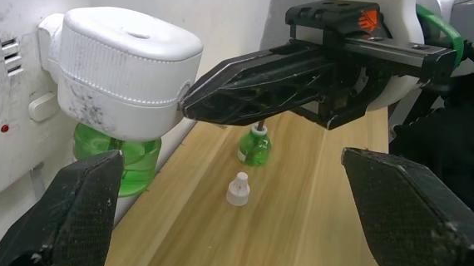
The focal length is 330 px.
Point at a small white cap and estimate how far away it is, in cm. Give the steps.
Position in the image: (239, 188)
Opposite edges: (228, 186), (250, 191)
Span in the image = sqrt((250 - 228)^2 + (191 - 186)^2) = 23 px
Real span: about 2.6 cm
Depth = focal length * real span / span in the image = 330 * 2.6 / 23 = 37.3 cm
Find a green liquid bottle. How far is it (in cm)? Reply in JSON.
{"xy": [123, 160], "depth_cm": 10.1}
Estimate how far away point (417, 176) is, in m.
0.07
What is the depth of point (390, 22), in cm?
16.1
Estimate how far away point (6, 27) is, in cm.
14.8
